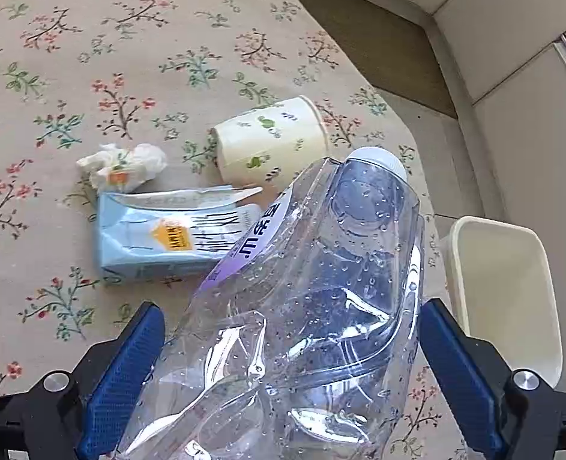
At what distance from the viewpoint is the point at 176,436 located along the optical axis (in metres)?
0.089

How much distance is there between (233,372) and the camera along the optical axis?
0.336 feet

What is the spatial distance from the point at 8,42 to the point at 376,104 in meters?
0.381

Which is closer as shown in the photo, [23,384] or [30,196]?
[23,384]

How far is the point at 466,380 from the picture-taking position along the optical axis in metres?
0.080

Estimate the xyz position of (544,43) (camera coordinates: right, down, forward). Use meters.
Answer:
(0.596, -0.416, 0.606)

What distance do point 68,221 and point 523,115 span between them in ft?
2.842

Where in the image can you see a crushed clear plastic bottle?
[294,358]

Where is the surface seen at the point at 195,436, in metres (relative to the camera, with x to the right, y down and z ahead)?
(-0.024, 0.058, 0.090)

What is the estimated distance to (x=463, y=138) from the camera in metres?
0.906

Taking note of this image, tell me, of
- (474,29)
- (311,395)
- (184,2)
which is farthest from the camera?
(474,29)

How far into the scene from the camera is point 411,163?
14.47 inches

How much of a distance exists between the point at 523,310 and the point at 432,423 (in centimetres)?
28.5

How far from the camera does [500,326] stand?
480 millimetres

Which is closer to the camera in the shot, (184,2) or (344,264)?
(344,264)

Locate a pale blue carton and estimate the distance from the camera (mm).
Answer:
(162, 244), 208 mm

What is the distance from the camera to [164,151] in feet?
0.849

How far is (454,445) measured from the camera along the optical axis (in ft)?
0.890

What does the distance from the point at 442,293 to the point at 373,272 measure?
0.233m
